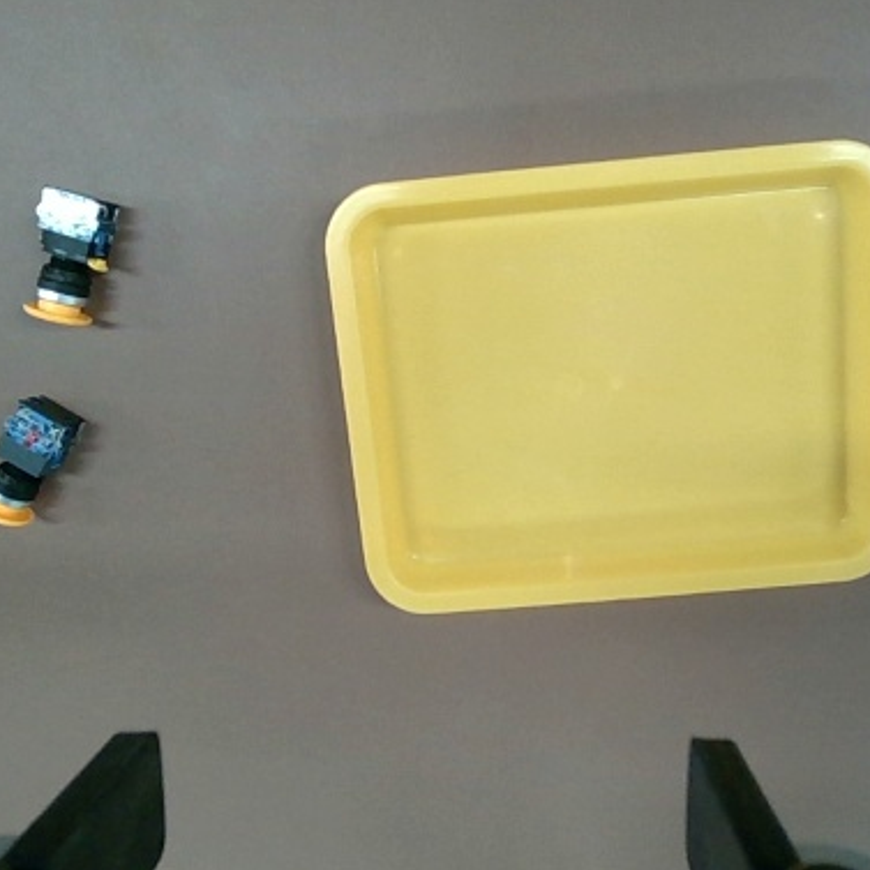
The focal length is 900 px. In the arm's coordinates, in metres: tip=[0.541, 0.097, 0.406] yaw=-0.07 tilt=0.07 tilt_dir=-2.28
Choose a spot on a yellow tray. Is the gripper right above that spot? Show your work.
Yellow tray: pixel (617, 370)
Spot straight below the gripper: (499, 414)
Gap right in the picture ≈ 0.074 m
Gap up in the picture ≈ 0.027 m
Picture right, in the arm's axes = (cos(yaw), sin(yaw)) = (cos(-0.07), sin(-0.07)) = (0.998, -0.070)
Picture up, in the arm's axes = (-sin(yaw), cos(yaw)) = (0.070, 0.998)
Move = gap right × picture right + gap up × picture up = 0.074 × (0.998, -0.070) + 0.027 × (0.070, 0.998) = (0.076, 0.022) m
New position = tip + move = (0.541, 0.097) + (0.076, 0.022) = (0.617, 0.119) m
Length of the move = √(0.076² + 0.022²) = 0.079 m
Lined up (within 0.02 m)? 0.079 ≥ 0.02, so no
